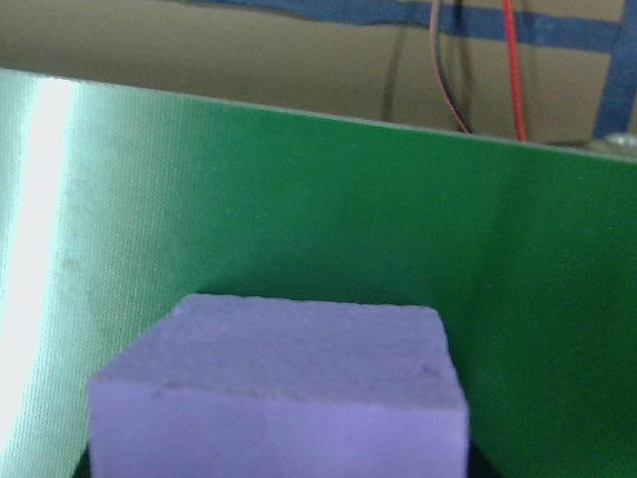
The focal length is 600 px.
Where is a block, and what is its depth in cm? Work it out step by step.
Position in the image: (277, 416)
Edges: (88, 417), (468, 417)
Size in pixels = 468 - 88 = 380 px
Real size: about 6.1 cm
Depth = focal length * real size / size in pixels = 600 * 6.1 / 380 = 9.6 cm
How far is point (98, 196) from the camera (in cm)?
15.6
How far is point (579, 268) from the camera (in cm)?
13.3
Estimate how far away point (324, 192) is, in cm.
14.3
